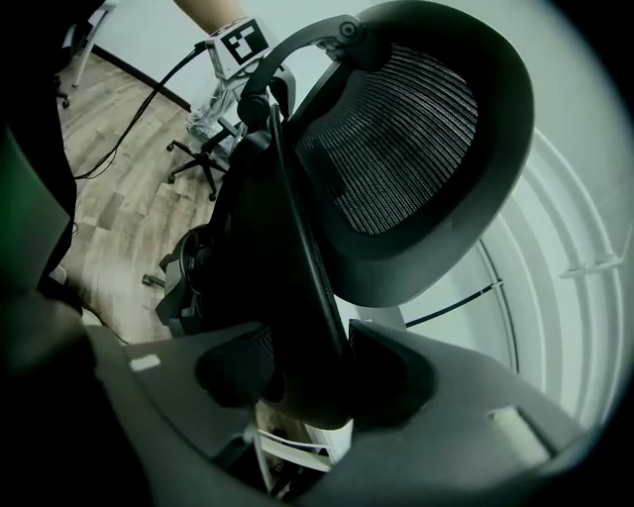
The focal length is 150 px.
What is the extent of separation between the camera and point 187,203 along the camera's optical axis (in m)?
0.90

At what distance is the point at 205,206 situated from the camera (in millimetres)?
1040

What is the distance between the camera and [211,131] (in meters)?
0.74

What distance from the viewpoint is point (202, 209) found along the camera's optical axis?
3.314 feet

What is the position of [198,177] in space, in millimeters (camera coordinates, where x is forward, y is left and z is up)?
(1046, 1054, 639)

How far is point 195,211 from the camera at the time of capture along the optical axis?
3.111ft

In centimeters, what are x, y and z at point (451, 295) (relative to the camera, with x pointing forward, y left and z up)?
(81.1, -92.1, -31.6)

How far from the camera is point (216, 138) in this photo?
28.17 inches

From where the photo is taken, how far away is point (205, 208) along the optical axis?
1037 mm

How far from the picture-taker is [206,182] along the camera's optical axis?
110.9 centimetres

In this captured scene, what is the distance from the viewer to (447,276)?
2.804 ft
